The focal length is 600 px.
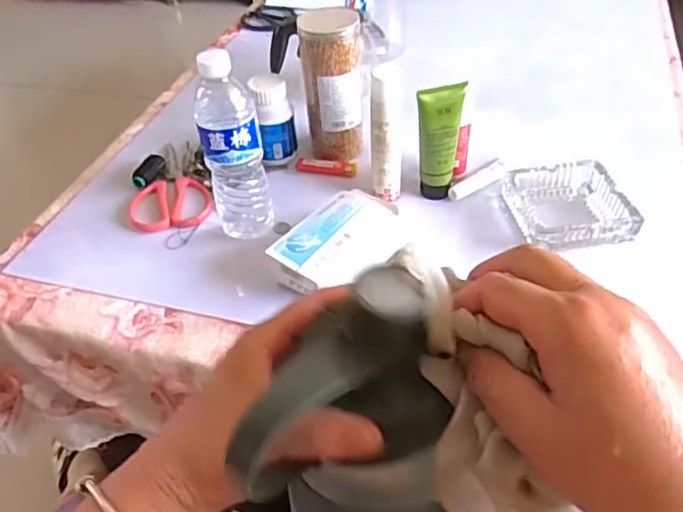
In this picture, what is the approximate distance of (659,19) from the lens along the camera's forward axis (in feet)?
3.49

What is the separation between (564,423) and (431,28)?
95.1 cm

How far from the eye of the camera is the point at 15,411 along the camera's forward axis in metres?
0.80

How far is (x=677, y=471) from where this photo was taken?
7.38 inches

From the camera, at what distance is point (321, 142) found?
30.87 inches

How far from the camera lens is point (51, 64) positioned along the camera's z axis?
235.6 centimetres

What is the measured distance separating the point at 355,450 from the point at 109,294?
0.48 metres

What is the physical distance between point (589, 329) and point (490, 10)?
1006 millimetres

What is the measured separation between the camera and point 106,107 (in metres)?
2.34

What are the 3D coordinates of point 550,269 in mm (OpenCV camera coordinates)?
(86, 6, 248)

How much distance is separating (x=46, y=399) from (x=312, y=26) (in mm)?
535

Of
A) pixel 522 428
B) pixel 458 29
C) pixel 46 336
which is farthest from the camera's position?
pixel 458 29

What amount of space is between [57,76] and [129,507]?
2451mm

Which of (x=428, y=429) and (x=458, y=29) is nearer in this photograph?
(x=428, y=429)

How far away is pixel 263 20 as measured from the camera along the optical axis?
1.15 m

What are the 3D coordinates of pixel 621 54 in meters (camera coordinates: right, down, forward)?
(0.452, -0.325, 0.968)

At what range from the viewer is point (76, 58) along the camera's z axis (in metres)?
2.37

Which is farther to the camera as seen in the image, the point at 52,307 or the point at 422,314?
the point at 52,307

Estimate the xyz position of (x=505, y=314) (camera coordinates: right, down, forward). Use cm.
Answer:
(6.5, 2.3, 23.7)

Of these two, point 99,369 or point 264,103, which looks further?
point 264,103

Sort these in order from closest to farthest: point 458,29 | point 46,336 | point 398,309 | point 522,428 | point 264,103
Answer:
1. point 522,428
2. point 398,309
3. point 46,336
4. point 264,103
5. point 458,29

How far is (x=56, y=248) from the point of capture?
70.5 cm

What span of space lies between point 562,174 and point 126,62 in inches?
82.60
